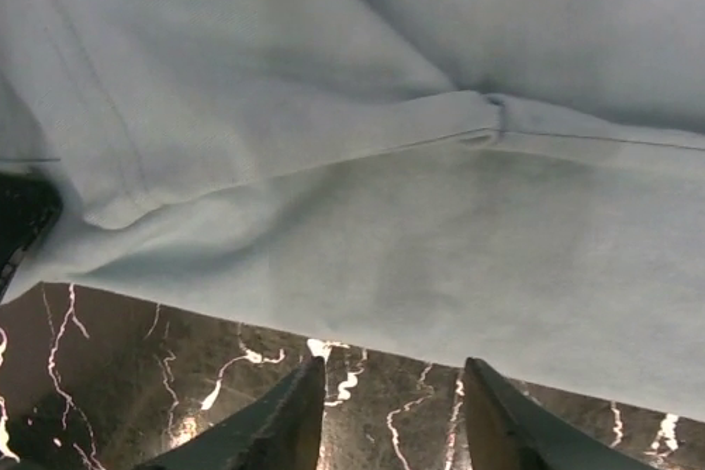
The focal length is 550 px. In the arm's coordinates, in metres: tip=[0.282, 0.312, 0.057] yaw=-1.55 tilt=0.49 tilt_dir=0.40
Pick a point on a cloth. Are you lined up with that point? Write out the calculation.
Cloth: pixel (553, 168)
Spot straight below the gripper: (412, 318)
Gap right in the image ≈ 0.040 m
Gap up in the image ≈ 0.048 m
Image right, in the arm's axes = (cos(yaw), sin(yaw)) = (cos(-1.55), sin(-1.55)) = (0.021, -1.000)
Image up, in the arm's axes = (-sin(yaw), cos(yaw)) = (1.000, 0.021)
Move = gap right * image right + gap up * image up = 0.040 * (0.021, -1.000) + 0.048 * (1.000, 0.021) = (0.049, -0.039) m
Target = tip + move = (0.282, 0.312) + (0.049, -0.039) = (0.331, 0.273) m
Length of the move = sqrt(0.049^2 + (-0.039)^2) = 0.063 m
Lined up (within 0.02 m)? 0.063 >= 0.02, so no
